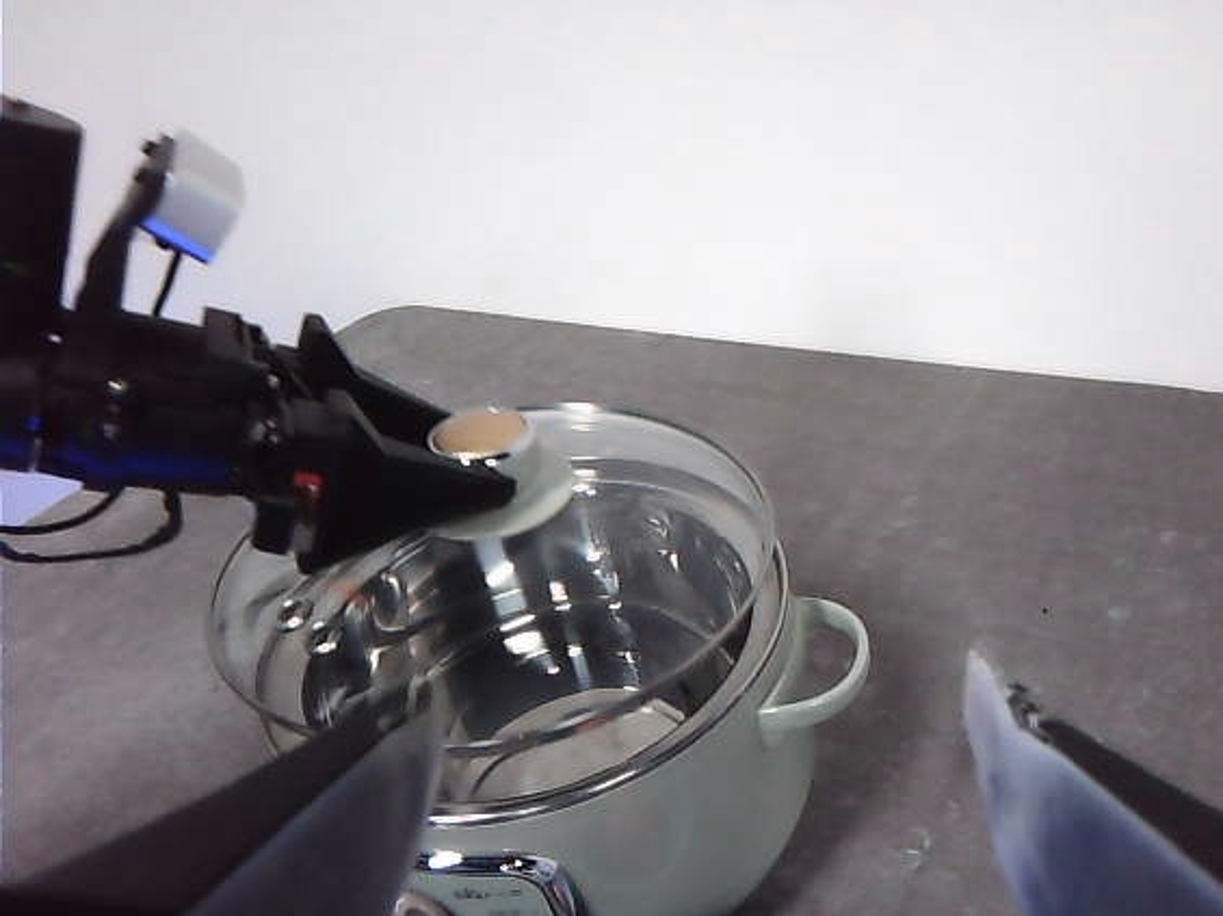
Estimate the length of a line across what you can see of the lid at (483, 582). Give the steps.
Real size ≈ 24.8 cm
Edge pixels: (219, 582), (760, 582)
Size in the image = 760 - 219 = 541 px
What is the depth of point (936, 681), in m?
0.543
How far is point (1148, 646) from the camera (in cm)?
54.2
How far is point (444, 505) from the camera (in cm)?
38.4
